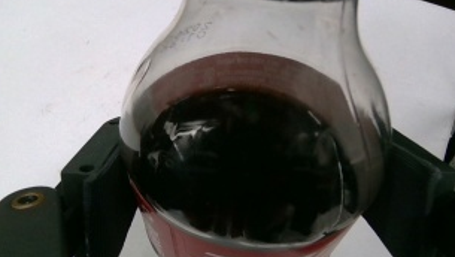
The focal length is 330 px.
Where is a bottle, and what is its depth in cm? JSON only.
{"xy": [255, 126], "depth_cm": 6.7}
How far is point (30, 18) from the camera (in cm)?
33.5
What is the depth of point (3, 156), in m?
0.23
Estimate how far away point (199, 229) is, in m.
0.07
